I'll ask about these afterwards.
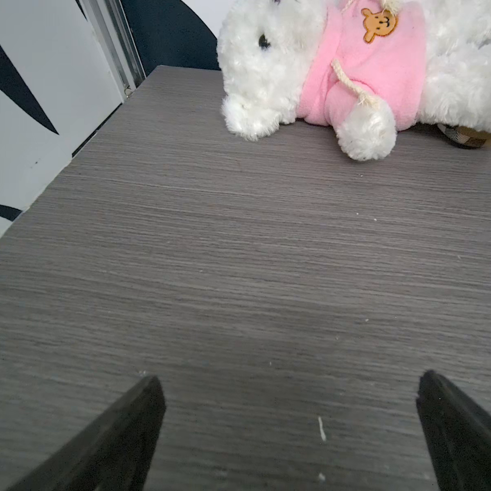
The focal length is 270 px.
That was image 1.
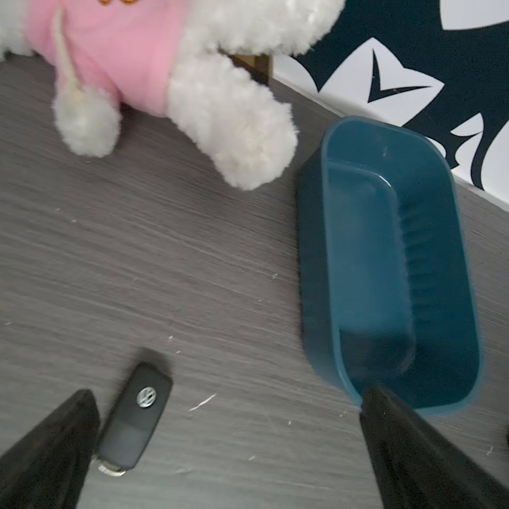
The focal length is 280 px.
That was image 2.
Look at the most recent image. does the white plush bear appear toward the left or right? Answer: Left.
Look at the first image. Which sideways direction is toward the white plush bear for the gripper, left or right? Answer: Right.
